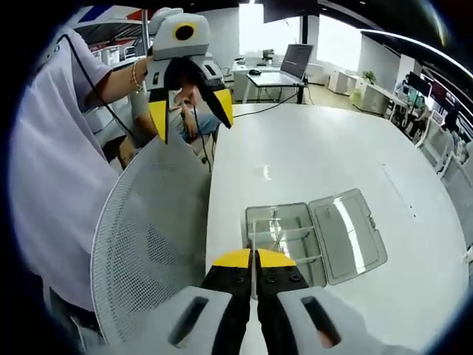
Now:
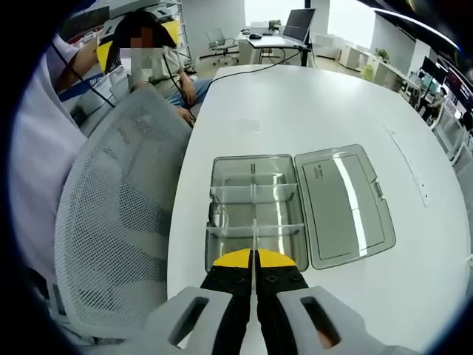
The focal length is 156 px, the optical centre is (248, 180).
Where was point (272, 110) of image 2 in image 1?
[281, 156]
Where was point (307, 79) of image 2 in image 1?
[307, 120]
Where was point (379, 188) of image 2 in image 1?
[373, 222]
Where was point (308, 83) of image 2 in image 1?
[308, 124]
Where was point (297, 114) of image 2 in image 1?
[302, 159]
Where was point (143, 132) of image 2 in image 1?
[171, 178]
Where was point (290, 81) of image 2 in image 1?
[291, 123]
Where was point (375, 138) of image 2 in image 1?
[368, 173]
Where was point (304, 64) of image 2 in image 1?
[300, 100]
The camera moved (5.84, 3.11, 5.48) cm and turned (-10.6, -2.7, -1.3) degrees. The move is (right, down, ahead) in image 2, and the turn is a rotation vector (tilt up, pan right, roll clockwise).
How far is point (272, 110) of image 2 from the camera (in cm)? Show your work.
Match in image 1: (281, 156)
Lens distortion: too large to triangulate
Depth ≈ 36.6 cm
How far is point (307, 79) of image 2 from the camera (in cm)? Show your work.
Match in image 1: (307, 120)
Lens distortion: too large to triangulate
Depth ≈ 49.2 cm
